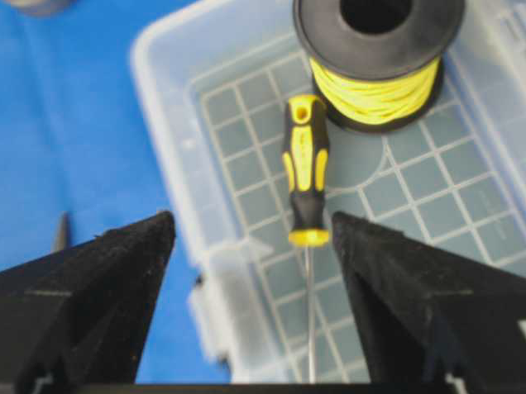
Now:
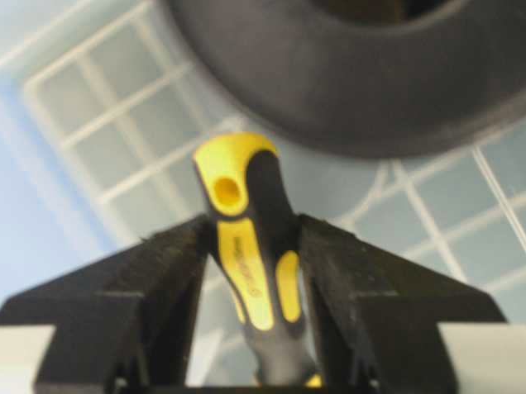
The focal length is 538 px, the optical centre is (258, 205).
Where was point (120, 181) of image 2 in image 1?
[239, 151]
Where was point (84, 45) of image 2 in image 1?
[239, 76]
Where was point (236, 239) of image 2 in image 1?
[302, 135]
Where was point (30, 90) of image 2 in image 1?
[202, 97]
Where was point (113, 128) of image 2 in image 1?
[243, 121]
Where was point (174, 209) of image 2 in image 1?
[267, 170]
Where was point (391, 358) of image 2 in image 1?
on the gripper
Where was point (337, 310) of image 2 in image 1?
on the gripper
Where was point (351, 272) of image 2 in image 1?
on the gripper
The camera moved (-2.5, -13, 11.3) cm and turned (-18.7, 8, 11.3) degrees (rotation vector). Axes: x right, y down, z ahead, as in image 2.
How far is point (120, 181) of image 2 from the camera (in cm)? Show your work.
Same point in image 1: (239, 151)
Lens distortion: small
Corrected for the turn = (239, 151) rotated by (18.7, -8, -11.3) degrees = (127, -28)
Disparity in y = -28 − 181 = -209 px
Pixels from centre = -28 − 205 = -233 px
Depth = (focal length × move down − pixels from centre × move ahead) ÷ disparity = (538 × (-13) − (-233) × 11.3) ÷ (-209) = (-6994 − (-2632.9)) ÷ (-209) = -4361.1 ÷ (-209) = 20.9 cm
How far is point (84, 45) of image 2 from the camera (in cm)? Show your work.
Same point in image 1: (239, 76)
Lens distortion: small
Corrected for the turn = (239, 76) rotated by (18.7, -8, -11.3) degrees = (105, -122)
Disparity in y = -122 − 45 = -167 px
Pixels from centre = -122 − 205 = -327 px
Depth = (focal length × move down − pixels from centre × move ahead) ÷ disparity = (538 × (-13) − (-327) × 11.3) ÷ (-167) = (-6994 − (-3695.1)) ÷ (-167) = -3298.9 ÷ (-167) = 19.8 cm
